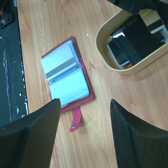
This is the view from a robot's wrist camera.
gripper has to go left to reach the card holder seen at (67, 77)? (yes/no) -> Yes.
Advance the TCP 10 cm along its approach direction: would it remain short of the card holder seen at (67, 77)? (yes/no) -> Yes.
